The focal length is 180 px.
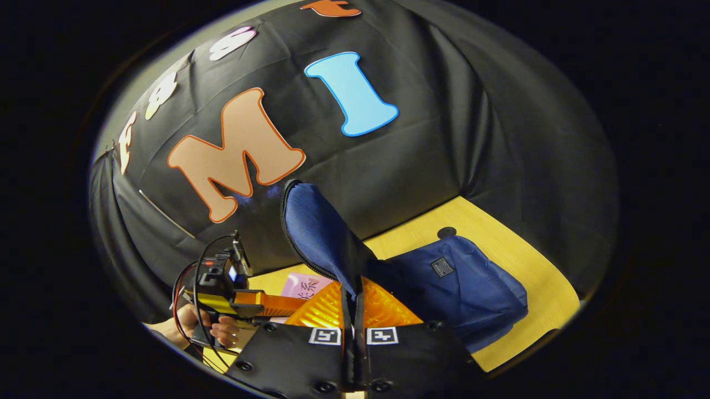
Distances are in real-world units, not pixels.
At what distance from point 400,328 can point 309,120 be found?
0.454 metres

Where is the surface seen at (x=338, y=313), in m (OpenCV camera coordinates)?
(-0.009, 0.072, 0.084)

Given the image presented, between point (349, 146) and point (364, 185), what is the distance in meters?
0.130

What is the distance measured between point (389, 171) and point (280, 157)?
0.295m

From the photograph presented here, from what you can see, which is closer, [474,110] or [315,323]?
[315,323]

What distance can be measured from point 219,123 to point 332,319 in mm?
524

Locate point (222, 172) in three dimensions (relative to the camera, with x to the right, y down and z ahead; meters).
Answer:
(-0.365, -0.101, 0.382)

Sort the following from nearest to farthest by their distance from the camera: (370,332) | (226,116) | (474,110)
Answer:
1. (370,332)
2. (226,116)
3. (474,110)

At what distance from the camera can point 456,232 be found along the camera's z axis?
0.442 m

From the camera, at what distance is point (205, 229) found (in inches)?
17.89

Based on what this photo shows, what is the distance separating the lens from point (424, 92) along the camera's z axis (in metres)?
0.373

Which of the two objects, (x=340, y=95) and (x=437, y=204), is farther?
(x=437, y=204)

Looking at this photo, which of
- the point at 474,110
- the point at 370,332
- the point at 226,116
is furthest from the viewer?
the point at 474,110

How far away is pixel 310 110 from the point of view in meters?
0.365

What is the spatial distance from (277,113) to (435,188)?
52.6 centimetres

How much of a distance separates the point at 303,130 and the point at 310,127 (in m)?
0.019

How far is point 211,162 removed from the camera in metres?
0.357

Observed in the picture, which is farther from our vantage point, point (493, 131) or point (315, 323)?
point (493, 131)

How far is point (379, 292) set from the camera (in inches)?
4.31

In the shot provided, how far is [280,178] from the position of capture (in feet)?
1.425

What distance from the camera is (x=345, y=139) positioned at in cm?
41.6

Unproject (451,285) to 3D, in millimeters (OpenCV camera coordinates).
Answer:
(171, 162, 248)

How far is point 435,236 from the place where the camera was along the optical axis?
474 millimetres
